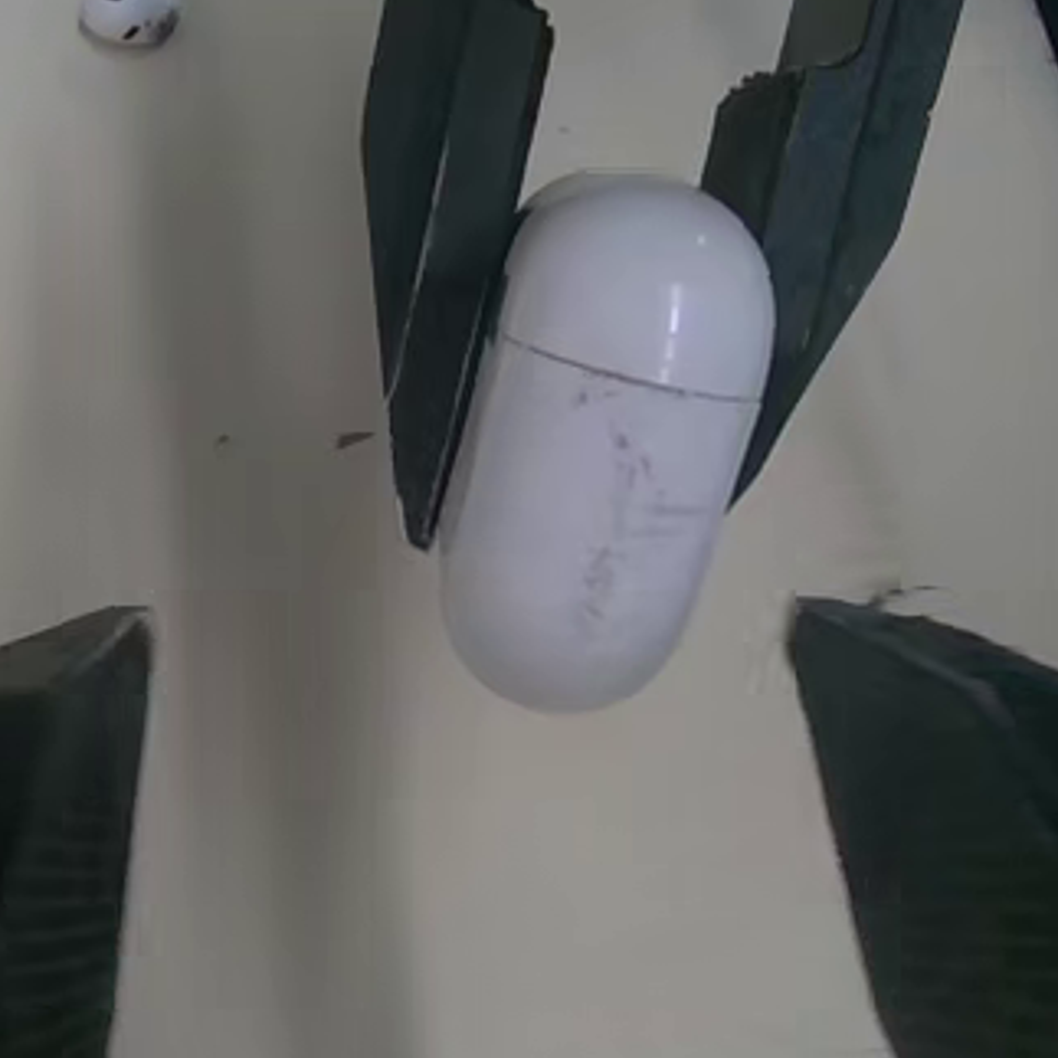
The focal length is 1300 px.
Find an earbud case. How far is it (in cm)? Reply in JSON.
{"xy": [597, 456], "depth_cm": 9.4}
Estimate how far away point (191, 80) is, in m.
0.260
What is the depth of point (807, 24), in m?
0.112
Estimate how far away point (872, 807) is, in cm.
8.7
